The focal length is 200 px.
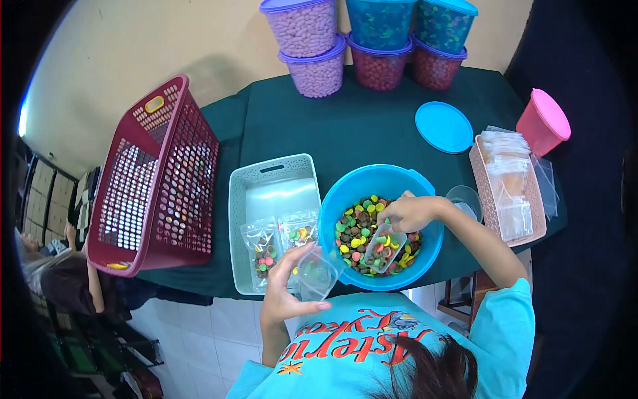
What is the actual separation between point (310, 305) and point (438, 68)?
0.726m

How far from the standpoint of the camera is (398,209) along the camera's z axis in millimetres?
303

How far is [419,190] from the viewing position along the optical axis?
0.330 meters

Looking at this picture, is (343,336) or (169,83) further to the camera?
(169,83)

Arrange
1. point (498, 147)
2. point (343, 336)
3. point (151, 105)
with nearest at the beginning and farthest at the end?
point (343, 336), point (498, 147), point (151, 105)

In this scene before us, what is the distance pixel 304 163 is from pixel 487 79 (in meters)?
0.889

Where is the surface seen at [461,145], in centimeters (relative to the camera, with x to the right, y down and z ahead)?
(41.4, -14.3, 50.3)

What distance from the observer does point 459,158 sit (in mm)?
496

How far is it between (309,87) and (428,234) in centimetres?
55.2

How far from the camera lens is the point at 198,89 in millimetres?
667

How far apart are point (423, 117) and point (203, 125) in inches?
27.05

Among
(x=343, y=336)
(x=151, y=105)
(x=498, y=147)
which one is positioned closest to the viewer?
(x=343, y=336)

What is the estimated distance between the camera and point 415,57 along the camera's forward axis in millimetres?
520

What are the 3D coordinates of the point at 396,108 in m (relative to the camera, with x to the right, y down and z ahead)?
(0.234, -0.277, 0.595)

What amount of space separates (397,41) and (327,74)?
23.7 cm

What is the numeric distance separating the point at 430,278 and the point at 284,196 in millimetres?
434

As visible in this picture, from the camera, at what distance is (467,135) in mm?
505

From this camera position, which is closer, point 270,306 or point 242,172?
point 270,306

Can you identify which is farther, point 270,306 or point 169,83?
point 169,83

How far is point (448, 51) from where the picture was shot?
17.20 inches

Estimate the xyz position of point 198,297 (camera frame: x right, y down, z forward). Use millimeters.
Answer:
(-848, 706, 1050)

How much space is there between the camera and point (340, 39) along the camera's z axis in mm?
496

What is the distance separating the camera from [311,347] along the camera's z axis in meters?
0.204
